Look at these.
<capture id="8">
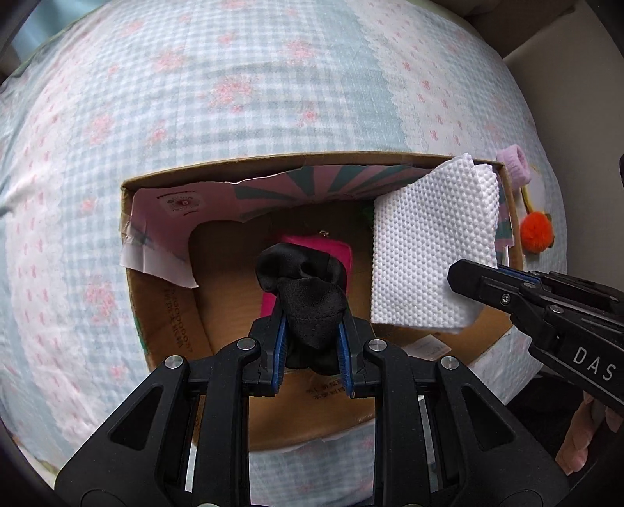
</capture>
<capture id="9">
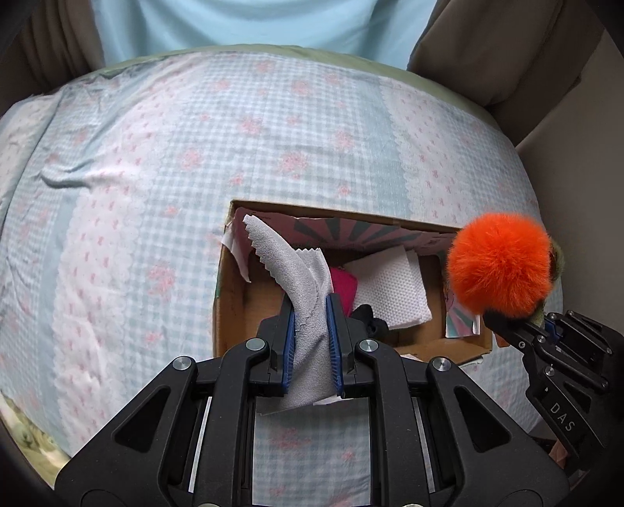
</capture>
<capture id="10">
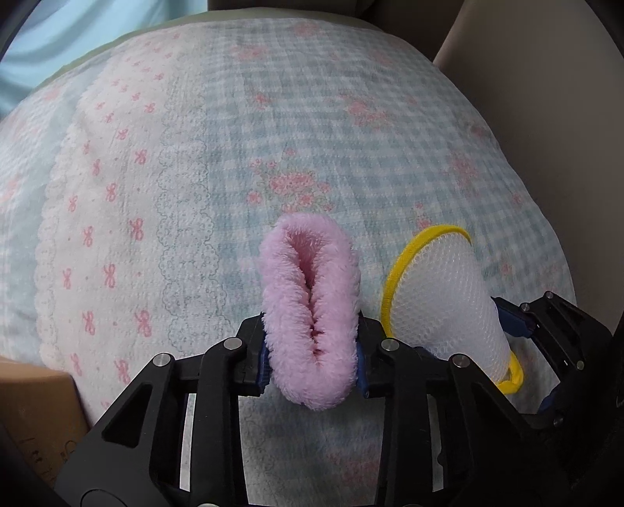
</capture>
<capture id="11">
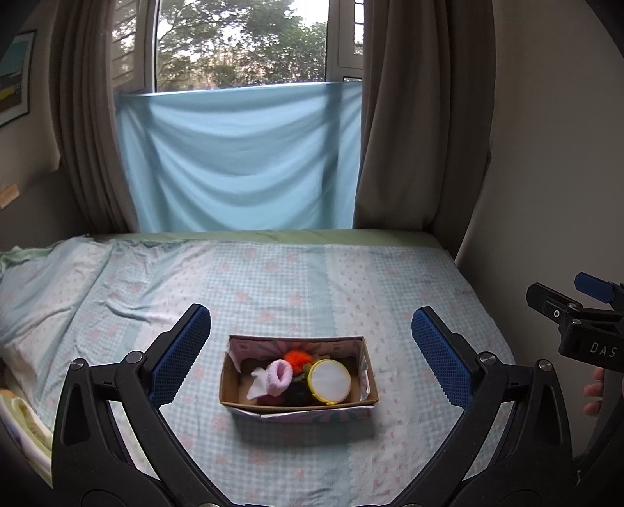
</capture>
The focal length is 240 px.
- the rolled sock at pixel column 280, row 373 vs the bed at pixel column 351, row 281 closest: the rolled sock
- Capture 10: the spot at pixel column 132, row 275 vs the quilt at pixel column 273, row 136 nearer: the spot at pixel column 132, row 275
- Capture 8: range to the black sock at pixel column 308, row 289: 10.4 cm
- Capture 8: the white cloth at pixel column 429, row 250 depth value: 14.2 cm
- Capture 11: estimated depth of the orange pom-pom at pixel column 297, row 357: 48.7 cm
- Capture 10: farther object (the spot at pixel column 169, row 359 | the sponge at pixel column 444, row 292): the sponge at pixel column 444, row 292
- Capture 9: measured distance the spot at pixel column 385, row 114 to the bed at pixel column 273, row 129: 24.6 cm
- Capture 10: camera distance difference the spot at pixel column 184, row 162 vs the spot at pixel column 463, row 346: 4.5 cm
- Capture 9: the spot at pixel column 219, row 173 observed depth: 33.8 cm
